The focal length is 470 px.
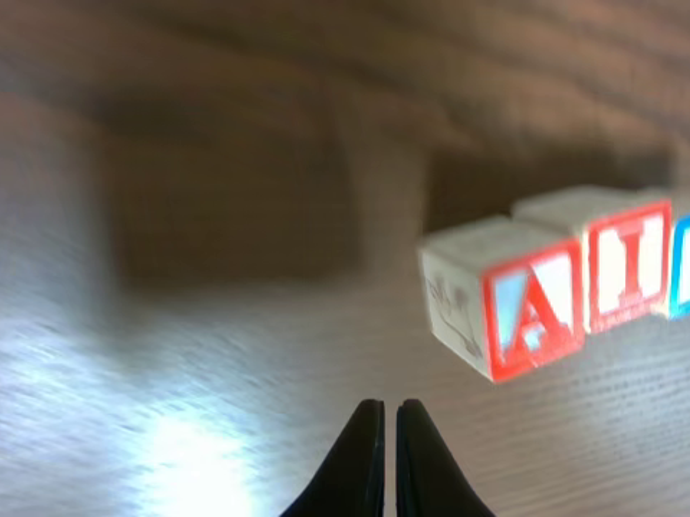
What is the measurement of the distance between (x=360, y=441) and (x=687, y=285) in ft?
0.357

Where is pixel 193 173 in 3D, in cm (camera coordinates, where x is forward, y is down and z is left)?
(10.7, -1.9, 3.3)

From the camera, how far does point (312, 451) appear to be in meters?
0.133

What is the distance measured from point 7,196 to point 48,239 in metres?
0.011

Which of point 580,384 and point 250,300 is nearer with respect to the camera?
point 250,300

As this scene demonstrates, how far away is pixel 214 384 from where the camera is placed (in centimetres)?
12.0

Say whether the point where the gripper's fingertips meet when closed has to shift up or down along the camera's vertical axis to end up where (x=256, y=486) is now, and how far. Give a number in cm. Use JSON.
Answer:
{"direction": "down", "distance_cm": 2.9}

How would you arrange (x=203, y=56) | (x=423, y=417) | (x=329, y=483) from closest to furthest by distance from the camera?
(x=329, y=483) → (x=423, y=417) → (x=203, y=56)

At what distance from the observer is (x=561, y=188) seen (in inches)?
5.47

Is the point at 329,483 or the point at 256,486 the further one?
the point at 256,486

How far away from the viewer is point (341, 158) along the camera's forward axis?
0.380ft

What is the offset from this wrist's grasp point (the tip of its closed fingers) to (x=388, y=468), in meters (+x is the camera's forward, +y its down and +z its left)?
(0.056, 0.035, -0.007)

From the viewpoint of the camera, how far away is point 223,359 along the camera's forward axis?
11.9 cm

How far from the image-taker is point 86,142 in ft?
0.325

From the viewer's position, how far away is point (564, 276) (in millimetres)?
108

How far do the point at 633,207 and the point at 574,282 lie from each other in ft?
0.087

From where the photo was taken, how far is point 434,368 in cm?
14.0

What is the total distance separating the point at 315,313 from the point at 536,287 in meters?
0.056

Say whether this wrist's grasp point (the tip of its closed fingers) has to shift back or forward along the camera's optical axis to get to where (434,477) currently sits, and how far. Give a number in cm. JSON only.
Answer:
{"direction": "back", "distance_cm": 3.3}

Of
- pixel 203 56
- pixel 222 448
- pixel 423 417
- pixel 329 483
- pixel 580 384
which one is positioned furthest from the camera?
pixel 580 384

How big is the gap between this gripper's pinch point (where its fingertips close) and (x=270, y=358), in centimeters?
3.9

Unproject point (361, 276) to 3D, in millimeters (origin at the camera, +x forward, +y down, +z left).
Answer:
(125, 5, -5)

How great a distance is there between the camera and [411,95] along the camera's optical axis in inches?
4.63

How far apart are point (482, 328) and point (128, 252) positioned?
8.1 centimetres

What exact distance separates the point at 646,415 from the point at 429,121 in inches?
6.08

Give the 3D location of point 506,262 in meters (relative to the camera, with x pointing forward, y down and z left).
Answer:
(0.103, 0.001, -0.037)

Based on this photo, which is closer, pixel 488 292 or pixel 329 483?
pixel 329 483
